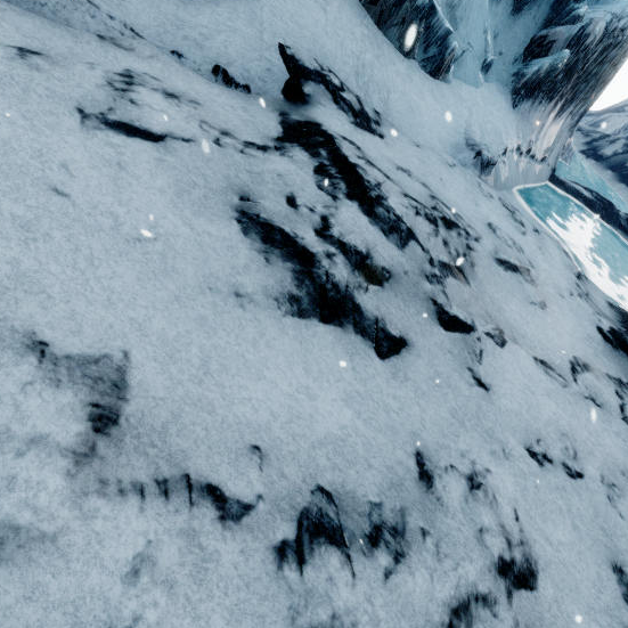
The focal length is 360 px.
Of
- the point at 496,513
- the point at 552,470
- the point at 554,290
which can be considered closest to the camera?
the point at 496,513

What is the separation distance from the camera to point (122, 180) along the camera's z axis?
13.3 feet

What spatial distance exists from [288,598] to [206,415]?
4.77 ft

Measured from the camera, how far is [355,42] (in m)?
9.40

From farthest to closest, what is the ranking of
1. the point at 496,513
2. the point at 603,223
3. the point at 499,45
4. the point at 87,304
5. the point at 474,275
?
the point at 603,223 → the point at 499,45 → the point at 474,275 → the point at 496,513 → the point at 87,304

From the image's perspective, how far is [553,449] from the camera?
5.05 m

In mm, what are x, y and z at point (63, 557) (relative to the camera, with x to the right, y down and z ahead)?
(-1449, 1410, 1997)

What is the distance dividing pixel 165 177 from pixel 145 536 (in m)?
3.82

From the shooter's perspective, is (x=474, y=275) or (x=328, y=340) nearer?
(x=328, y=340)

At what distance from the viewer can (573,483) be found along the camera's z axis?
4.87 m

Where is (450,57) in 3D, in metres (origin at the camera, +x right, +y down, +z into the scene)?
(3.97, -7.46, 11.13)

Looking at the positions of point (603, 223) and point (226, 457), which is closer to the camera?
point (226, 457)

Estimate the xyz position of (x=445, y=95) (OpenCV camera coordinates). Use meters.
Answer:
(4.01, -6.70, 11.67)

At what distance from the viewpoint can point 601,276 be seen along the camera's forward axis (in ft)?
48.6

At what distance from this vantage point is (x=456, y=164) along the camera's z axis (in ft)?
34.5

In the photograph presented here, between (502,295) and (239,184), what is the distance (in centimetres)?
533

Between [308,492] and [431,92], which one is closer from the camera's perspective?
[308,492]

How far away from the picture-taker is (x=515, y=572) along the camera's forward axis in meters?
3.60

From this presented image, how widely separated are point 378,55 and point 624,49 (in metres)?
12.8

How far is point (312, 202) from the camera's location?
17.5 ft

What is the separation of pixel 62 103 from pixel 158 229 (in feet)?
6.62

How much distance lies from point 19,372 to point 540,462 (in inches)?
227

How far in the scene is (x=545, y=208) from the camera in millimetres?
16674
